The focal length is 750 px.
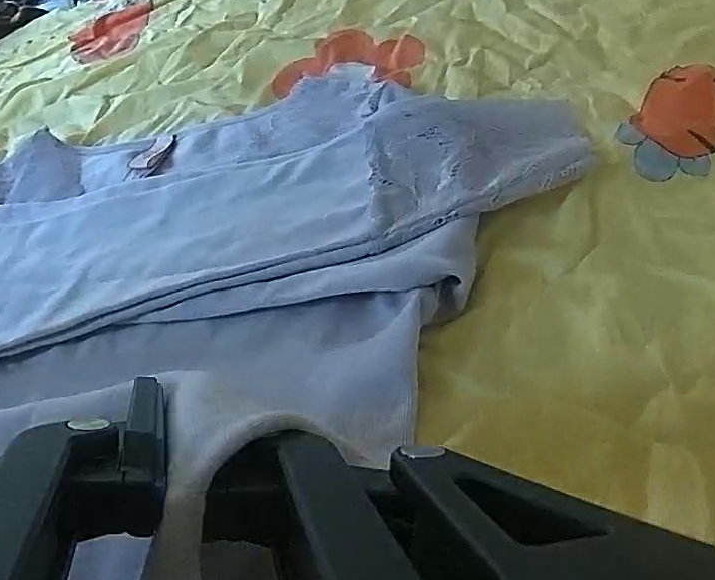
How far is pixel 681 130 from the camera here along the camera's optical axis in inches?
12.05

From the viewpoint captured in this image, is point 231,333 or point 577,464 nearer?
point 577,464

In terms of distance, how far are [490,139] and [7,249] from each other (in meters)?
0.26

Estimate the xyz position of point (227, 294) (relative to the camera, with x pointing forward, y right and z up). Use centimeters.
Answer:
(29.8, -5.2, -0.2)

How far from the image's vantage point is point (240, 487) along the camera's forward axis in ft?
0.30

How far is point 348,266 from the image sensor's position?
0.936 ft

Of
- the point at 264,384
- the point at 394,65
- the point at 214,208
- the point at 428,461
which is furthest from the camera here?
the point at 394,65

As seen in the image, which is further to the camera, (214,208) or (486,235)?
(214,208)

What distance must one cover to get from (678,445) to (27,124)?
502 mm

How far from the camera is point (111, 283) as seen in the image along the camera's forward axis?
1.048 ft

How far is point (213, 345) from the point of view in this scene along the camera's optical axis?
0.935ft

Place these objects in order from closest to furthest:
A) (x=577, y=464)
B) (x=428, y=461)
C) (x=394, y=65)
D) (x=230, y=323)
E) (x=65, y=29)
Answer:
(x=428, y=461) → (x=577, y=464) → (x=230, y=323) → (x=394, y=65) → (x=65, y=29)

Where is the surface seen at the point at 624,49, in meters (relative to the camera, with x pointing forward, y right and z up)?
(0.371, 0.149, 0.122)

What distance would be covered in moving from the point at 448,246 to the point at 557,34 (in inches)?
7.82

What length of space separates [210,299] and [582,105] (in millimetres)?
197

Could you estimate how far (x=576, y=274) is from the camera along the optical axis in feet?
0.87

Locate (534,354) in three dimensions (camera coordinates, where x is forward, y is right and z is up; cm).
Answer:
(24.4, 6.0, -2.2)

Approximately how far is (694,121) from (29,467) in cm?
31.2

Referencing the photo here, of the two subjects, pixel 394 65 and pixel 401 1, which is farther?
pixel 401 1

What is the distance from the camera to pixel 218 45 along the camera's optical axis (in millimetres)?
530

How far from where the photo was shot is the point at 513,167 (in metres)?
0.30

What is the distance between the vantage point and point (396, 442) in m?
0.22

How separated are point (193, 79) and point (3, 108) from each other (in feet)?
0.58
